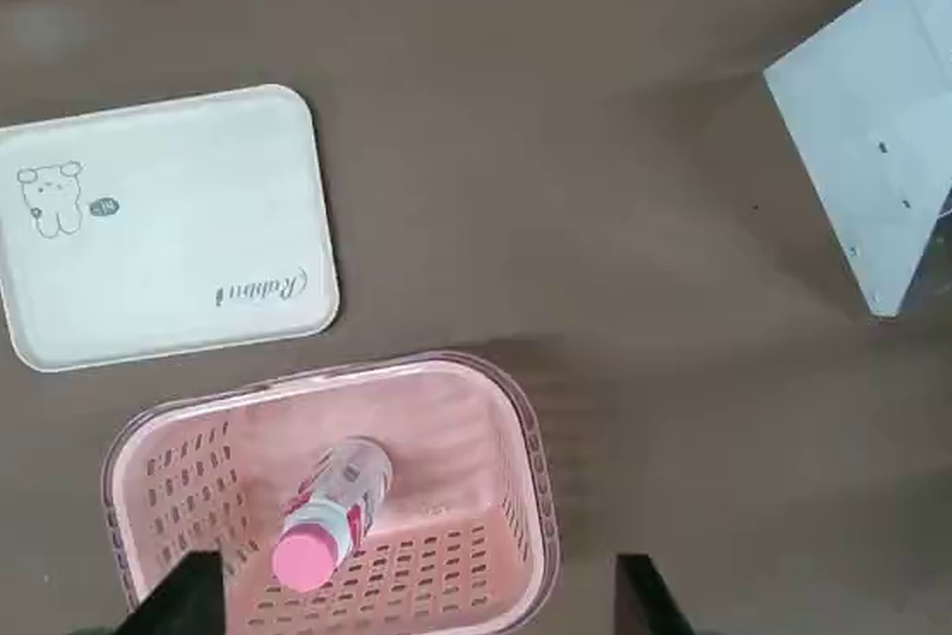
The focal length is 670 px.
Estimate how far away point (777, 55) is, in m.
0.57
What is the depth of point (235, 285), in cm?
60.1
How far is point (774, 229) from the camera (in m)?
0.59
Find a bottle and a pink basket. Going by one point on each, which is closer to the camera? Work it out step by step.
Bottle: pixel (328, 517), depth ≈ 44.3 cm
Pink basket: pixel (458, 562), depth ≈ 54.5 cm
Compare the depths: 44.3 < 54.5
Closer: bottle
